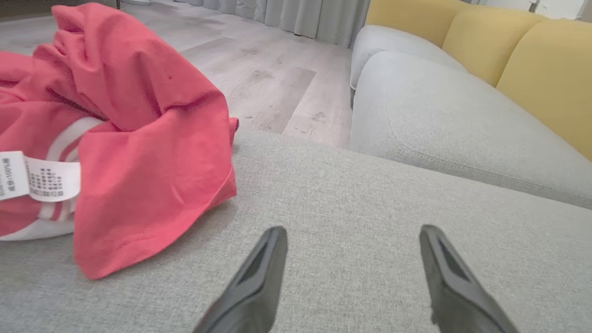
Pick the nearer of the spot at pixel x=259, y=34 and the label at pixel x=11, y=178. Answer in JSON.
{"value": "label at pixel x=11, y=178"}
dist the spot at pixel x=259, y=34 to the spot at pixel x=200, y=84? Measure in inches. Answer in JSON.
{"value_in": 117.5}
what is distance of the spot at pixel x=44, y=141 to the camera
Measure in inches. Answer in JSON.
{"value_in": 8.8}
